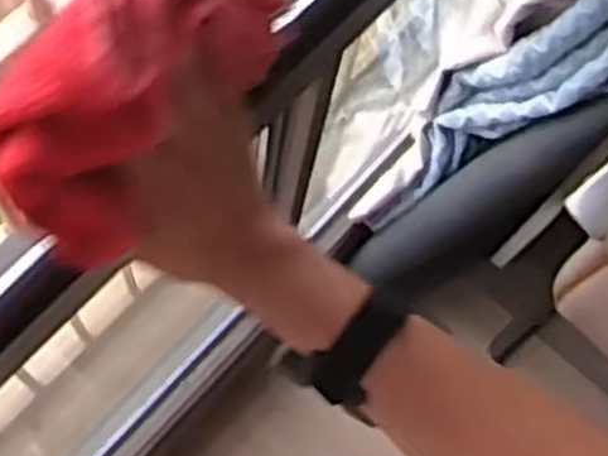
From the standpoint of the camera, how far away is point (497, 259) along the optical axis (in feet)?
5.431

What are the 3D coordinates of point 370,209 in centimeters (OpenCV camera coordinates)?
(10.5, -3.1, 151.7)

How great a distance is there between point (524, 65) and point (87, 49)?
38.68 inches

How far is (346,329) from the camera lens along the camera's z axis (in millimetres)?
490

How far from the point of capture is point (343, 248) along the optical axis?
1.551 metres

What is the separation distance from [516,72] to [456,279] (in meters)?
0.522

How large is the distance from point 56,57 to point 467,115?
1.075 m

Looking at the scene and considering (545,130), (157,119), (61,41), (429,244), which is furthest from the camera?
(429,244)

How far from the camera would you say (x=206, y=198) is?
462mm

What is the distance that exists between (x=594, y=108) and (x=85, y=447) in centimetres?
84.3

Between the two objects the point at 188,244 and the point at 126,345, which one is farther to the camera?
the point at 126,345

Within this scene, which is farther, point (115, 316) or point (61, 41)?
point (115, 316)

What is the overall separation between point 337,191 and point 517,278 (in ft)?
1.171

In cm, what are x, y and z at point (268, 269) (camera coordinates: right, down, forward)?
(-1.9, 2.1, 48.6)

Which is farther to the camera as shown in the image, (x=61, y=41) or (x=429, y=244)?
(x=429, y=244)

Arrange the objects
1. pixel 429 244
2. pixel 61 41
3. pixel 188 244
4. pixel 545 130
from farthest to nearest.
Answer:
pixel 429 244 → pixel 545 130 → pixel 188 244 → pixel 61 41

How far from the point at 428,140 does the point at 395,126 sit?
111 mm

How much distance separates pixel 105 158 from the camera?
396 millimetres

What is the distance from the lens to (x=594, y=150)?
1.262 m

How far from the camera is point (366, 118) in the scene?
1.495m

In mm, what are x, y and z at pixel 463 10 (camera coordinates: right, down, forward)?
(217, -296, 1291)

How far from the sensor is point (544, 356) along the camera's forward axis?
164.0 centimetres

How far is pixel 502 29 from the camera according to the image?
1273 millimetres
